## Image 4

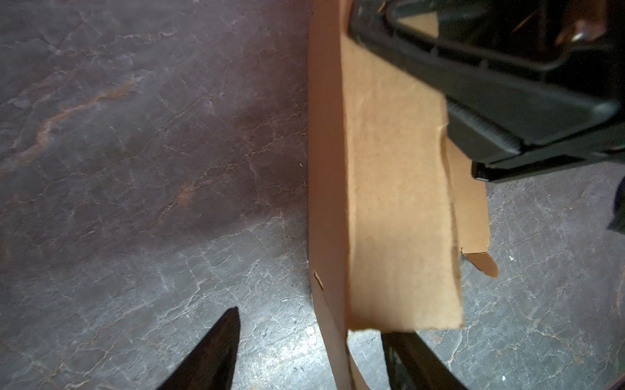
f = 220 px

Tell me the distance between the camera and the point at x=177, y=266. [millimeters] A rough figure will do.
Somewhere near 187 mm.
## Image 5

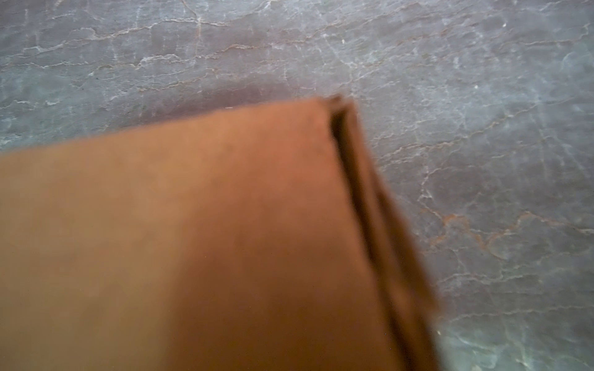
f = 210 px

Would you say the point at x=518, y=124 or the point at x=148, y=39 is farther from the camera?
Looks like the point at x=148, y=39.
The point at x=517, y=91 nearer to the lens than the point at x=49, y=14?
yes
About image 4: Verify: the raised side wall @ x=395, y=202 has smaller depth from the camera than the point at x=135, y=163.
yes
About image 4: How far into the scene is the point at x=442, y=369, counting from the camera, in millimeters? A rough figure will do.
The camera is 62 mm from the point at x=442, y=369.
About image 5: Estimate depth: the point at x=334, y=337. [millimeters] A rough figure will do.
About 104 mm.
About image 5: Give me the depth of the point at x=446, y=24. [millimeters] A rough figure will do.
Roughly 178 mm.
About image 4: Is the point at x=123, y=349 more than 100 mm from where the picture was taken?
yes
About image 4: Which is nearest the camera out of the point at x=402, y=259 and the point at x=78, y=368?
The closer one is the point at x=402, y=259.
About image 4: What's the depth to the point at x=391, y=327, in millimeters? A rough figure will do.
74 mm or so.
